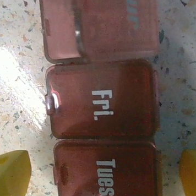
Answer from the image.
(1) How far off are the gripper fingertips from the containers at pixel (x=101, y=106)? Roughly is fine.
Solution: Close to 3 centimetres.
